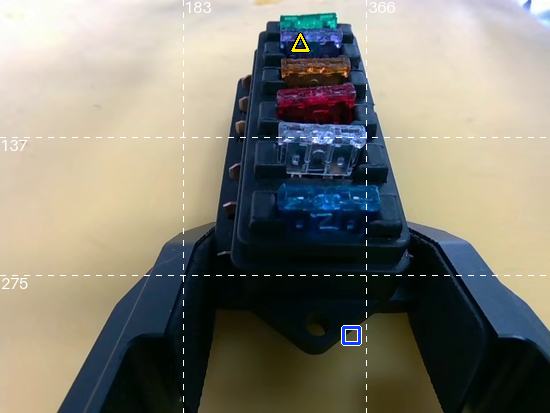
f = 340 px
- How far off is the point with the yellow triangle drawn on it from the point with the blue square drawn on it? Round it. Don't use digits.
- Ten centimetres.
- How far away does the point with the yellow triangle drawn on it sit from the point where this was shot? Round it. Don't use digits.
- Twelve centimetres.
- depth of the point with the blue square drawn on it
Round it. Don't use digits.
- Nine centimetres.
